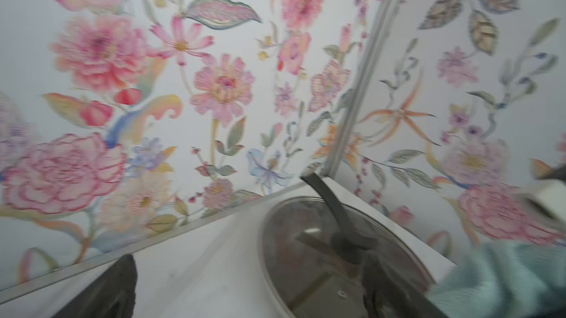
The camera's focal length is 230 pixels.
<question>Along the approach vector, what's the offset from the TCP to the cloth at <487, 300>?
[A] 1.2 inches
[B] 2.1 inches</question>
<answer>B</answer>
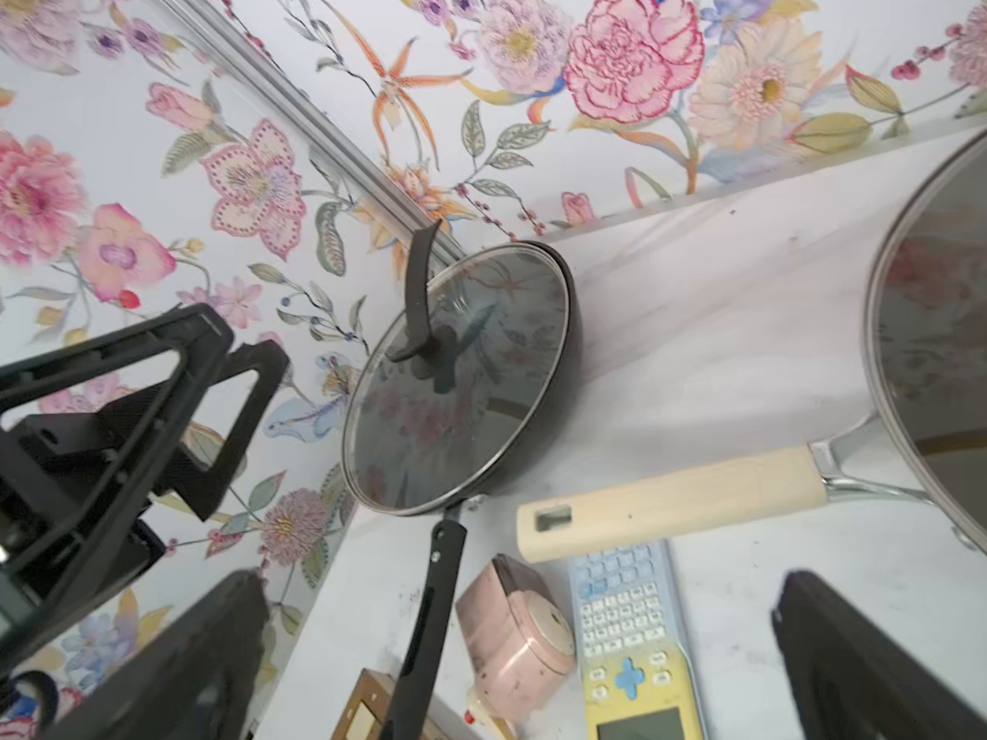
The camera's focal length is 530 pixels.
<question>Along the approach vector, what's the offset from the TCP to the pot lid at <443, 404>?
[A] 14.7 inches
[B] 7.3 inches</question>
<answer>A</answer>
